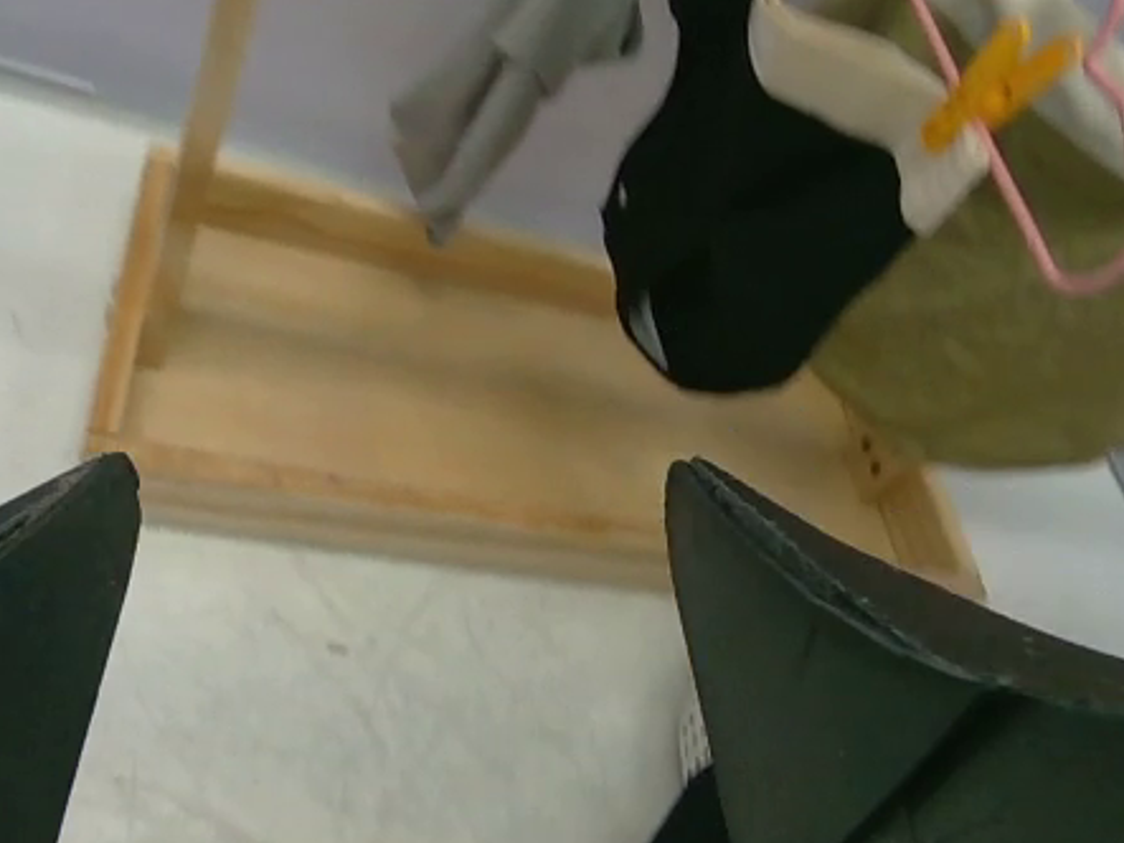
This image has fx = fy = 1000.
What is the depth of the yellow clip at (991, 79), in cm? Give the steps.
Real size ≈ 2.4 cm
Endpoints: (974, 59), (1019, 111)
Apparent size = sqrt((1019 - 974)^2 + (111 - 59)^2) = 69 px
Depth = focal length * real size / apparent size = 1000 * 2.4 / 69 = 34.8 cm
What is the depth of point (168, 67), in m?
0.708
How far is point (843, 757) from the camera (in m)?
0.084
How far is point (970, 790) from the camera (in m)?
0.064
